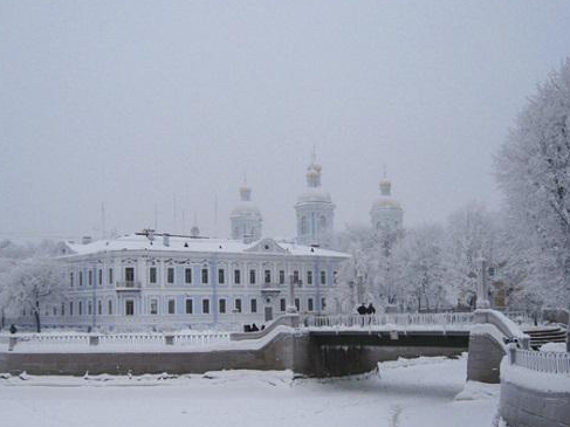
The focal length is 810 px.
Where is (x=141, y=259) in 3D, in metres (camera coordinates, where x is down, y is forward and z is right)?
(3.36, 59.53, -10.61)

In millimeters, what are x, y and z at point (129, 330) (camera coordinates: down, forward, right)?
(8187, 56335, -10887)

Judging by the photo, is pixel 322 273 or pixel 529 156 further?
pixel 322 273

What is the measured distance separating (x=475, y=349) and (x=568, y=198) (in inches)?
286

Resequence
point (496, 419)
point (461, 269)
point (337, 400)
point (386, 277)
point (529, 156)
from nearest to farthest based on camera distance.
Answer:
point (496, 419) → point (529, 156) → point (337, 400) → point (461, 269) → point (386, 277)

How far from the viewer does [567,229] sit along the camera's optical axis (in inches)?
1179

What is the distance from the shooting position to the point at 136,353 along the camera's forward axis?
4048 centimetres

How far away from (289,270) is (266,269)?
2.91 meters

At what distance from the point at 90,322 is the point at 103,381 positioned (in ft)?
68.7

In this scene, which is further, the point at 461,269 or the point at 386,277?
the point at 386,277

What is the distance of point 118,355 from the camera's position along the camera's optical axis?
4051cm

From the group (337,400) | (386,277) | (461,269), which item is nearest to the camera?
(337,400)

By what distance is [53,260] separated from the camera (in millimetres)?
62978

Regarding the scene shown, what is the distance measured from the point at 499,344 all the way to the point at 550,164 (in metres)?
7.30

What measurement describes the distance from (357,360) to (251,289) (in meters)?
20.9

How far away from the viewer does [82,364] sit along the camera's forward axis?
40484mm

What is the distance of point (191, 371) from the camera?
4038 cm

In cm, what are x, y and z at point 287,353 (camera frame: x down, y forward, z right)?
(712, 4109, 12)

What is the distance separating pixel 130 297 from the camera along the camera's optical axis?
58.7 metres

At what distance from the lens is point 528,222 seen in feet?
102

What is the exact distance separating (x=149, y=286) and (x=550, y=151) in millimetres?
35879

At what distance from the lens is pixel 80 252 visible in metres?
62.6

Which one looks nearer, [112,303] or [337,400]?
[337,400]
